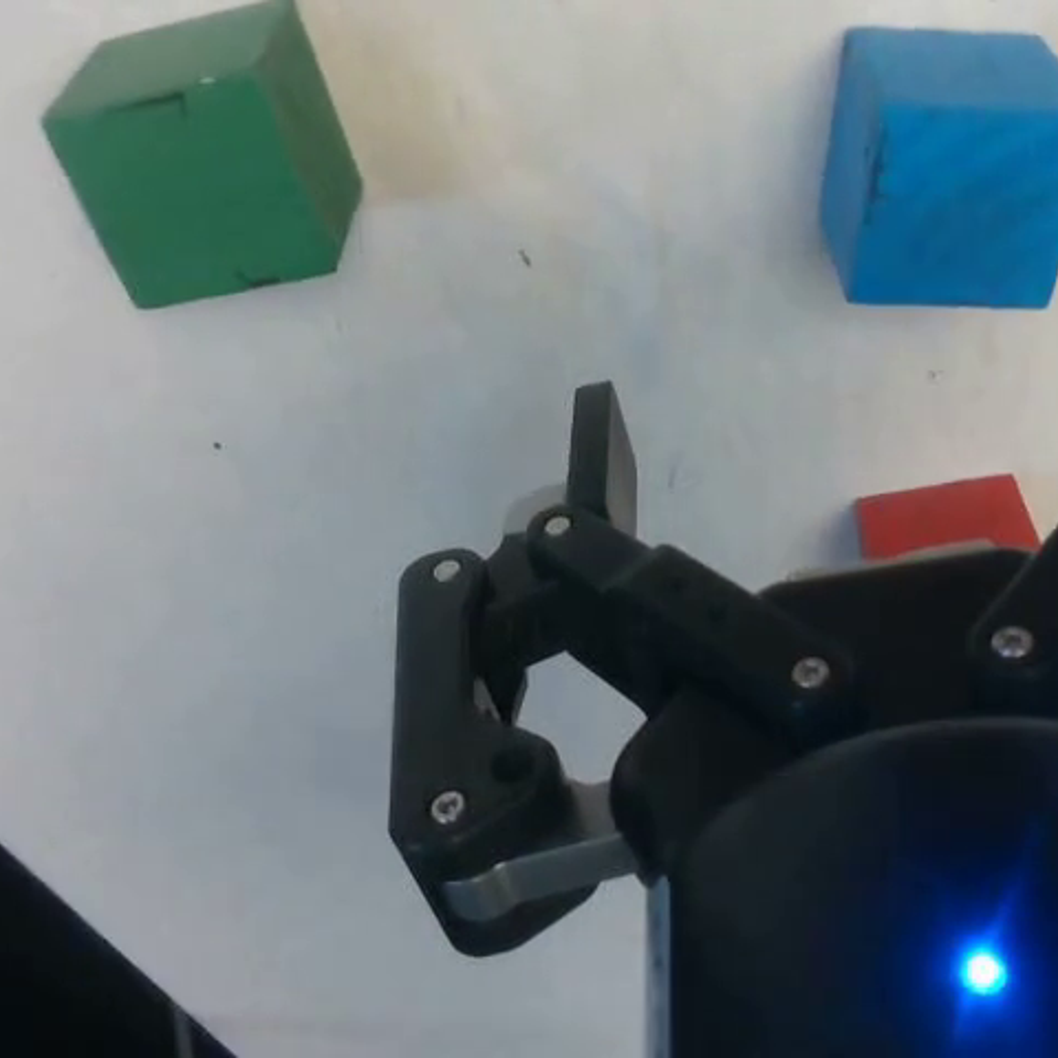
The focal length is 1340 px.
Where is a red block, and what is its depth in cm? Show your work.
Position in the image: (946, 516)
Opposite edges: (859, 525), (1028, 511)
Size in the image = √((1028 - 859)² + (525 - 511)²) = 170 px
True size ≈ 5.0 cm
Distance from the camera = focal length × true size / size in the image = 1340 × 5.0 / 170 = 39.4 cm
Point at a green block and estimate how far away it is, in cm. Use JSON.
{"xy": [201, 153], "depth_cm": 29.6}
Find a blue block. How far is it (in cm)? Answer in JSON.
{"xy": [955, 166], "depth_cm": 29.9}
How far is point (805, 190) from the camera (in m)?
0.356
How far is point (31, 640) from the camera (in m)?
0.453
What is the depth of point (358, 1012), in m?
0.597
